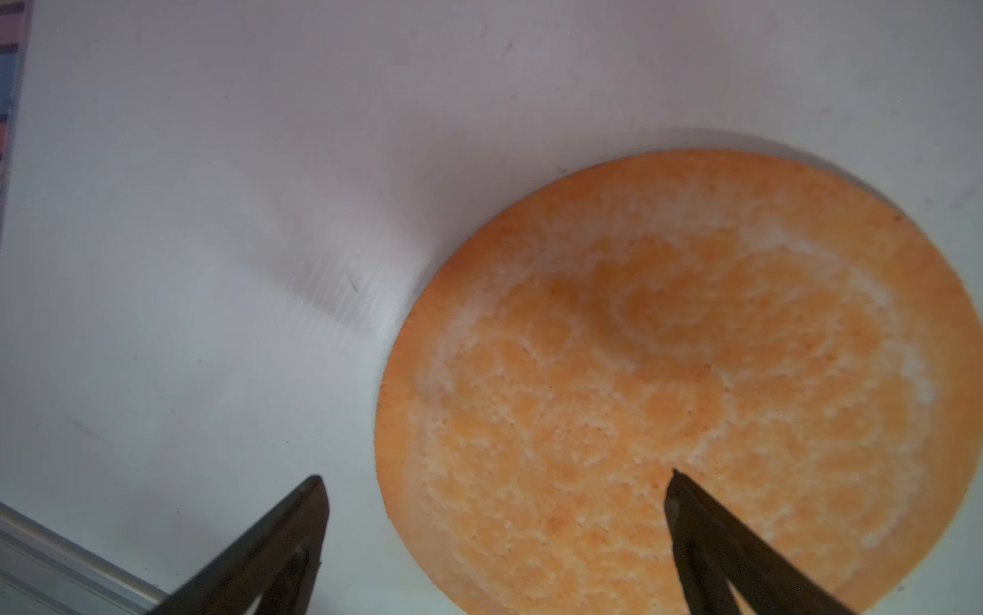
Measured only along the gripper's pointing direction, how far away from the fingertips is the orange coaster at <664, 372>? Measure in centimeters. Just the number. 3.5
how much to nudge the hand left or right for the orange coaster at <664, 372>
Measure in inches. 2.4 to the right
